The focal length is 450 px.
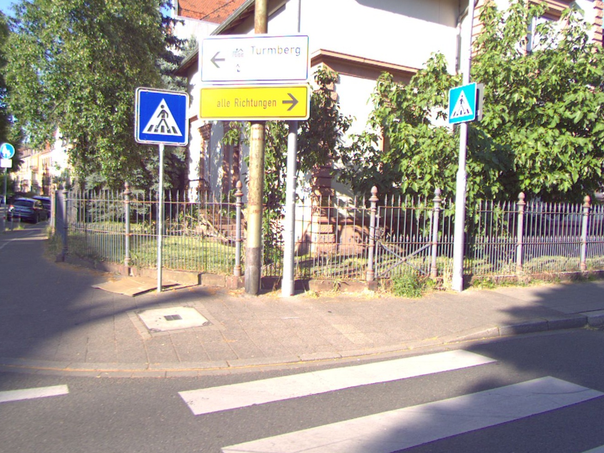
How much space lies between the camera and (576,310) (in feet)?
25.0

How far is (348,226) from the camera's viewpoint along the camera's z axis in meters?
12.1

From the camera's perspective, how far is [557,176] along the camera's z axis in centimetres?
994

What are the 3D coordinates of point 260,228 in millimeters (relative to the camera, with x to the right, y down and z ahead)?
(-838, 33, 8849)

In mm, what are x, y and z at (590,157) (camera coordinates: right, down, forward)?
(6379, -1487, 10837)

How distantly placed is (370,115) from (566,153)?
434 cm

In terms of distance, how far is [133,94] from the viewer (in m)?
6.23

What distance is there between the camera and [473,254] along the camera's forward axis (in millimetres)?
11646

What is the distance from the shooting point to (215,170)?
17.6m

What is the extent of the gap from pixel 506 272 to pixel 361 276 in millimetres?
3058

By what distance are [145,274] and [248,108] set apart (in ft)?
10.6

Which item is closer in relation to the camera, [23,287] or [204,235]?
[23,287]

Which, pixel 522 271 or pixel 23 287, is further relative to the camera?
pixel 522 271

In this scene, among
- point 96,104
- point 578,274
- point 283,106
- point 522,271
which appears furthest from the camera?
point 96,104

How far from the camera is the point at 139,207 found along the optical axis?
19619mm

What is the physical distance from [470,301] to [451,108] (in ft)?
10.7

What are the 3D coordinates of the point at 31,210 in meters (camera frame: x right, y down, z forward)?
(-16.58, -0.89, 26.05)

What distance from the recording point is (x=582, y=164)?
38.7 feet

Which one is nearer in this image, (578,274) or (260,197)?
(260,197)

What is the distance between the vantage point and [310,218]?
38.0ft

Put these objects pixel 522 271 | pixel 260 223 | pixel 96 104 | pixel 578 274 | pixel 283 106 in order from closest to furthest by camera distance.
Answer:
pixel 283 106, pixel 260 223, pixel 522 271, pixel 578 274, pixel 96 104

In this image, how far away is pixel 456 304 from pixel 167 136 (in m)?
5.09

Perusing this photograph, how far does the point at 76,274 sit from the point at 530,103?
31.9 ft
